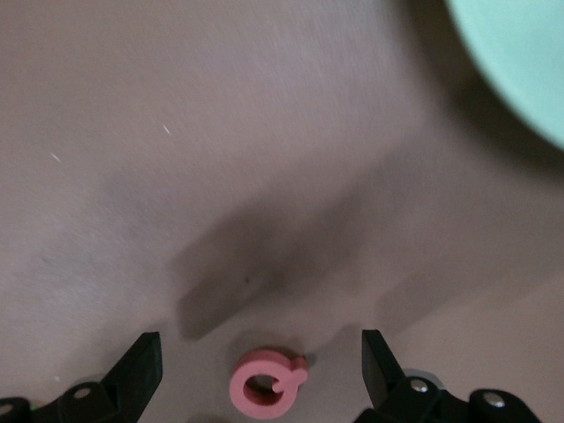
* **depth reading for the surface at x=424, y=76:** 0.133 meters.
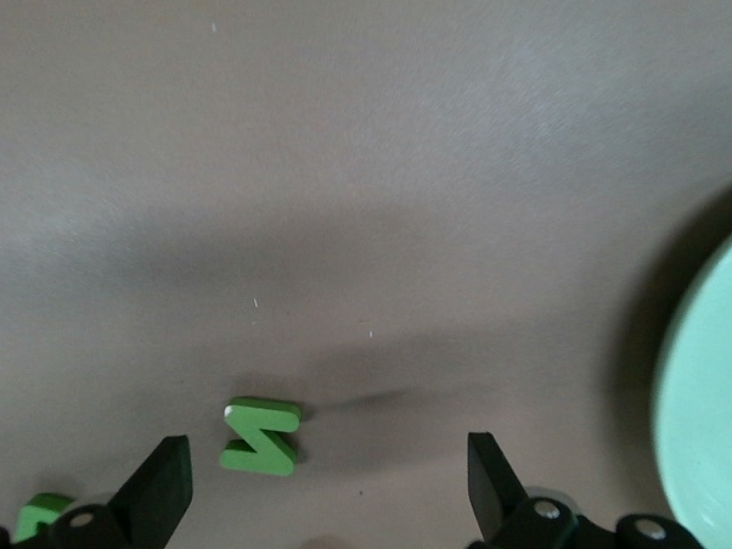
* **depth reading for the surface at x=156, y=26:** 0.173 meters.
